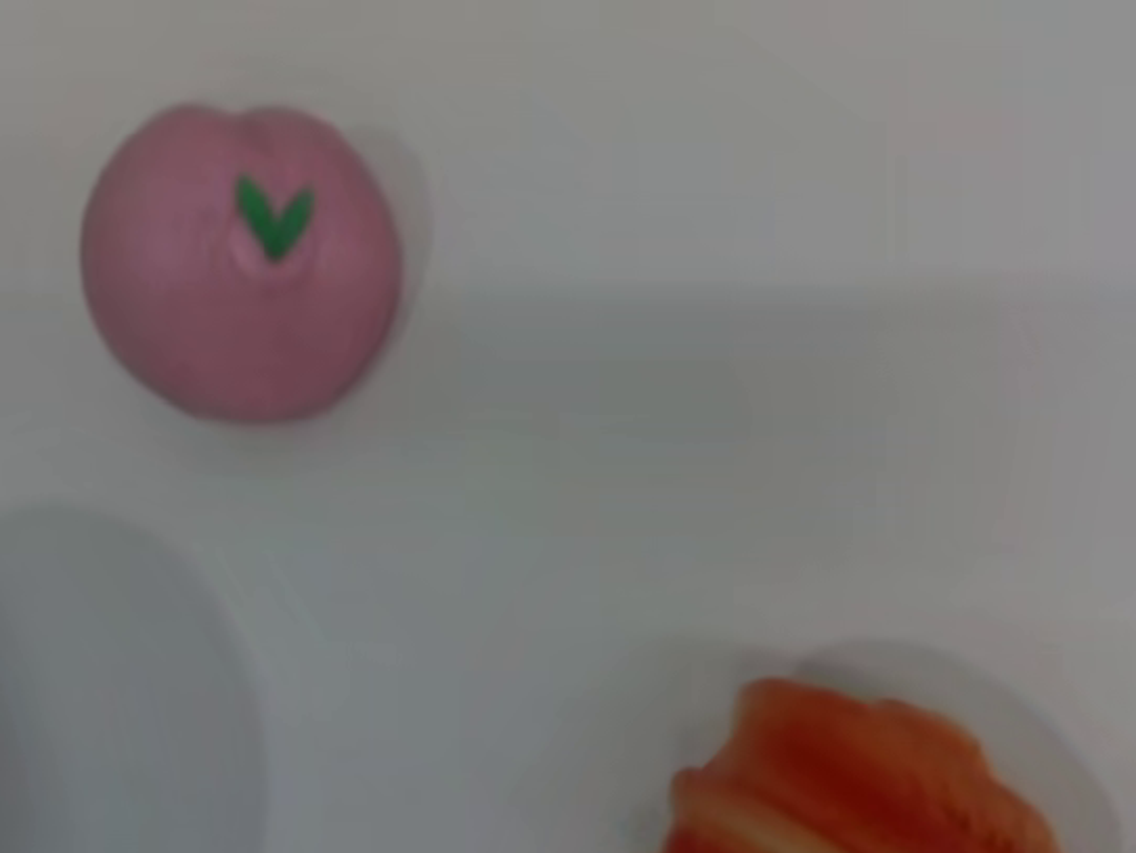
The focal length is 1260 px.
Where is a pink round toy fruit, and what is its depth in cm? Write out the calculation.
Location: (239, 231)
Endpoints: (82, 264), (401, 264)
Apparent size = 401 - 82 = 319 px
Real size: about 6.3 cm
Depth = focal length * real size / apparent size = 1260 * 6.3 / 319 = 24.9 cm
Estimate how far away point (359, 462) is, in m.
0.268
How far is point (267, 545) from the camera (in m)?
0.272
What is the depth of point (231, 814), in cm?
25.8
